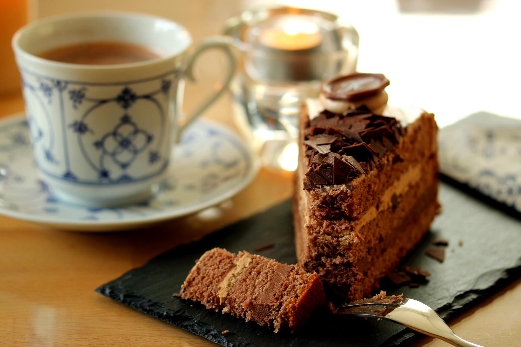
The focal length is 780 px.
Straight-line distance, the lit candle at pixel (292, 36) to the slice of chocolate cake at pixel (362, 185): 13.5cm.
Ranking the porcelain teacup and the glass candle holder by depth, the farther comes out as the glass candle holder.
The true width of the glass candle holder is 7.3cm.
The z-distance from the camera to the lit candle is 42.6cm.
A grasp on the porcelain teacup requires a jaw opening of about 8.1cm.
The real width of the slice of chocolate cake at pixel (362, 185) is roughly 6.1cm.
